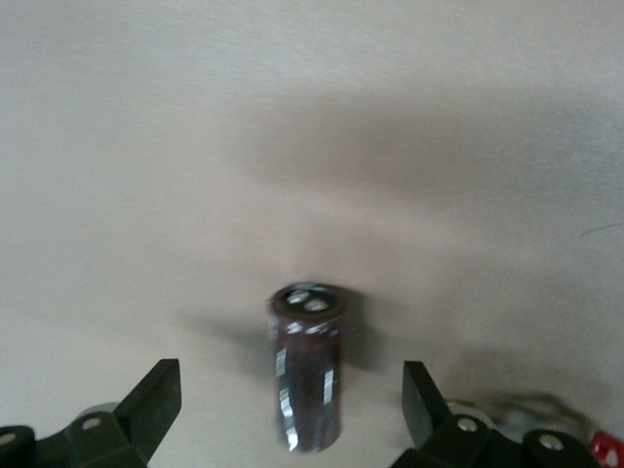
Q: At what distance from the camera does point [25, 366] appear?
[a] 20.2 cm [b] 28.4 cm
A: [a]
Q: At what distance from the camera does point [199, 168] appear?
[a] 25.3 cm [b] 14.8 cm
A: [b]
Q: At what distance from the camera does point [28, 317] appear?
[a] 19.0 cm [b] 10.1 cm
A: [a]
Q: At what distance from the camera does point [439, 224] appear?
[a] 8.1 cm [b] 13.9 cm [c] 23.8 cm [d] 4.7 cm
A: [b]
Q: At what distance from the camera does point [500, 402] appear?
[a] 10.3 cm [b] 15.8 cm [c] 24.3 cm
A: [b]
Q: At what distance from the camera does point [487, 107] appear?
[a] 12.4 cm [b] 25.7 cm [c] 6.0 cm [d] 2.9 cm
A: [a]
